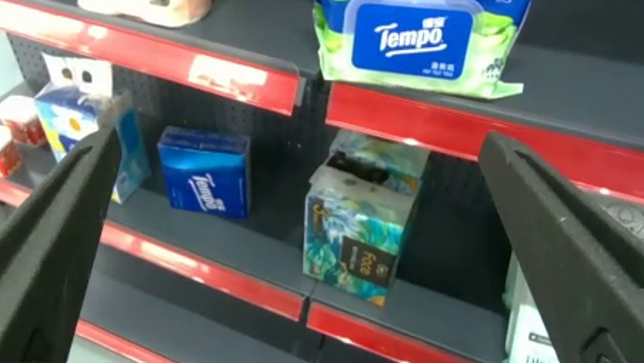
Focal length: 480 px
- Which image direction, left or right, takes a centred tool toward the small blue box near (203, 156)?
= left
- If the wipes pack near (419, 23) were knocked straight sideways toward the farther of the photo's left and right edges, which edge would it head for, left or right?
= left
